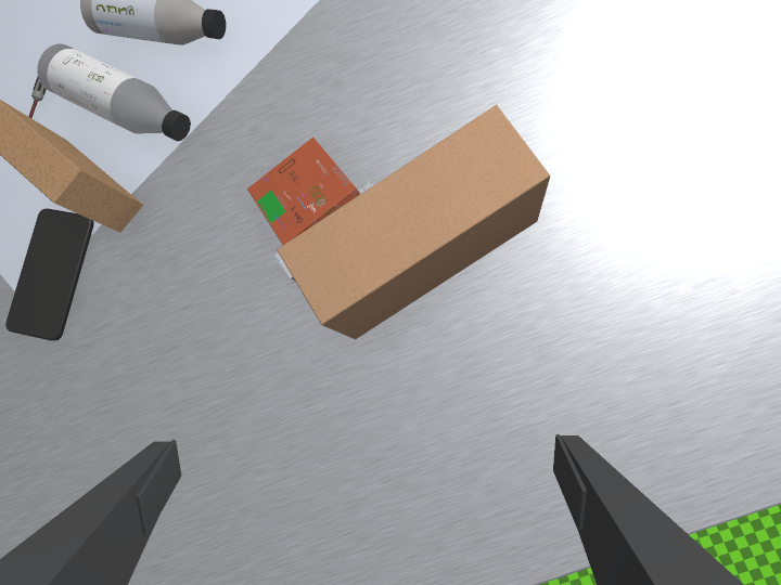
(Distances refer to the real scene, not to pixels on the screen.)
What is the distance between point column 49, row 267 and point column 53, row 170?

Approx. 143 mm

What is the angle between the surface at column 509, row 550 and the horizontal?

Approx. 0°

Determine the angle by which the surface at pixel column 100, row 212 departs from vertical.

Approx. 0°

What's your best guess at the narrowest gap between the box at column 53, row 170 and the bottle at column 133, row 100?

Approx. 39 mm

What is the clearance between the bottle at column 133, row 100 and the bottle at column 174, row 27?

Approx. 30 mm

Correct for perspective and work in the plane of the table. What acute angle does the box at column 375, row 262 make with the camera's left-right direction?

Approx. 32°

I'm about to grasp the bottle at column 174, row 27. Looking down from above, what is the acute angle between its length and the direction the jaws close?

Approx. 15°

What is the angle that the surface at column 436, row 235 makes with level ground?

Approx. 0°

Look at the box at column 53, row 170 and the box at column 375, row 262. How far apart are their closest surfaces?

Approx. 225 mm

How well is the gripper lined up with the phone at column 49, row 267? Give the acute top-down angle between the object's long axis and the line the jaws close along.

Approx. 77°

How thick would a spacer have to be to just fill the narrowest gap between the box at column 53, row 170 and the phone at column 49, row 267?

Approx. 9 mm

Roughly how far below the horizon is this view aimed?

Approx. 76°

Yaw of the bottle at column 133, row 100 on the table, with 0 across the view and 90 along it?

Approx. 29°

